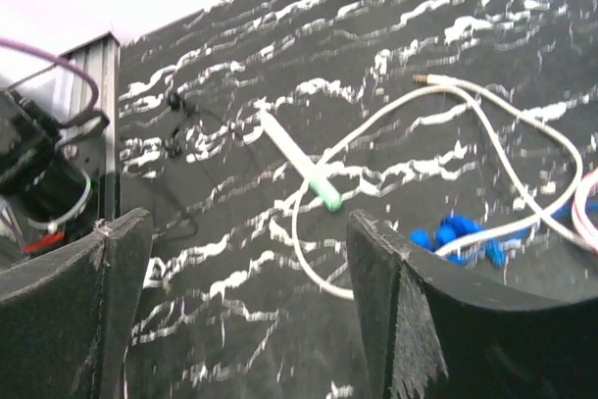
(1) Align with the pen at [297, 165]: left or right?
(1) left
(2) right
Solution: 2
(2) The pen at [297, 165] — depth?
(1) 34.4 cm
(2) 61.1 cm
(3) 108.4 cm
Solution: 1
